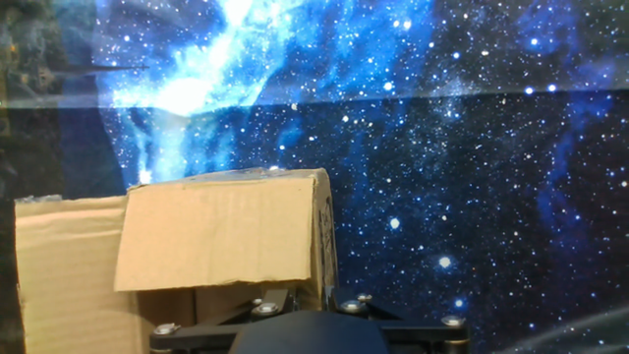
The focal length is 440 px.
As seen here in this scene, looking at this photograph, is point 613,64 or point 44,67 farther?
point 44,67

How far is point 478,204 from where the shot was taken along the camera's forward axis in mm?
373

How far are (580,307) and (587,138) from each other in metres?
0.137

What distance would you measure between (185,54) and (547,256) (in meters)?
0.341

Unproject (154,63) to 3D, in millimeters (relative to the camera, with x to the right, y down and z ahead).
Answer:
(-135, -83, 386)

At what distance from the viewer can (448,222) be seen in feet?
1.232

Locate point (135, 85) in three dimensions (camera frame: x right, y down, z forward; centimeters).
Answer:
(-15.3, -6.5, 38.9)

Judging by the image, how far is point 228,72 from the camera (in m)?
0.382

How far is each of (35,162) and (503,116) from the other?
39.7 centimetres

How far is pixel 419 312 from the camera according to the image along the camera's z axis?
38.1 centimetres

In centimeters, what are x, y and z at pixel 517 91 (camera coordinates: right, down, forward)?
(15.9, -5.5, 36.4)

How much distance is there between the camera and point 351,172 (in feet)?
1.240

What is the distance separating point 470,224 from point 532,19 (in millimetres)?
168

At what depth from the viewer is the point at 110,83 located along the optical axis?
0.391 meters

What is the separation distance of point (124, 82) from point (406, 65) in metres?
0.236

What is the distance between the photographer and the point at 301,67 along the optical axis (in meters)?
0.376

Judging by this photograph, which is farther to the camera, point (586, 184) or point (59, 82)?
point (59, 82)

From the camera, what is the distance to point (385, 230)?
0.379 metres

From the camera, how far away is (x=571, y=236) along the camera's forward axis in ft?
1.211

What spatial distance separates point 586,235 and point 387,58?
8.44 inches
